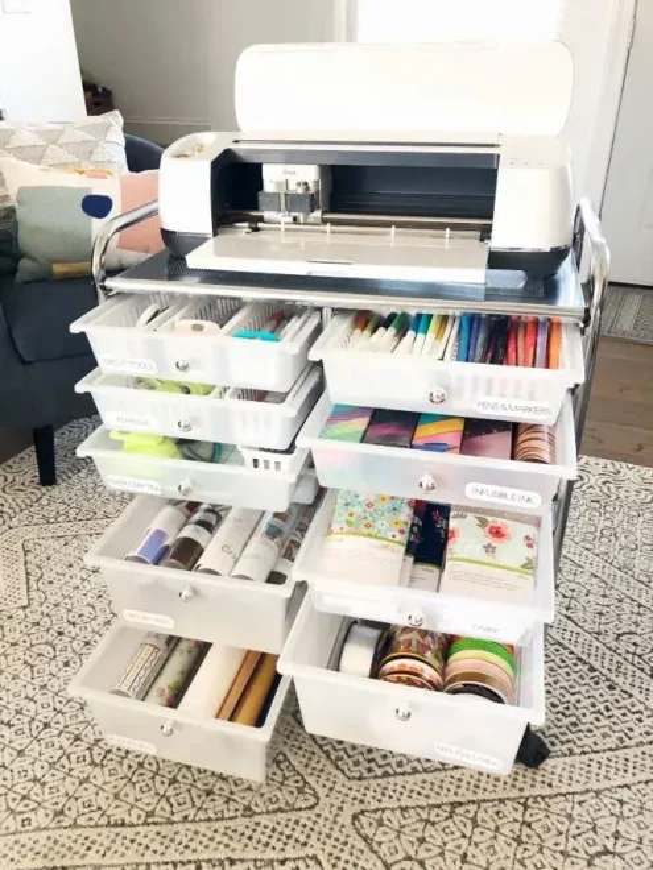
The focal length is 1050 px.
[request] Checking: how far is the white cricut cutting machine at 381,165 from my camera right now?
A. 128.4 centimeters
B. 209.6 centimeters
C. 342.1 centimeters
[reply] A
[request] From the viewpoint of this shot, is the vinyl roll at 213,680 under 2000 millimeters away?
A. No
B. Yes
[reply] B
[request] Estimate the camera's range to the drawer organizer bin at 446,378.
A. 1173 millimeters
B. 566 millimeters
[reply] A
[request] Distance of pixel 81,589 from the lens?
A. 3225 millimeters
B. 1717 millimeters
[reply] B
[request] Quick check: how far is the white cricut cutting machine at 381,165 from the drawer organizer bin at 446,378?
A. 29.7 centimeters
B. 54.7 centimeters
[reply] A
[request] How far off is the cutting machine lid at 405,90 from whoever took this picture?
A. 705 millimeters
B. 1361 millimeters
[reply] B
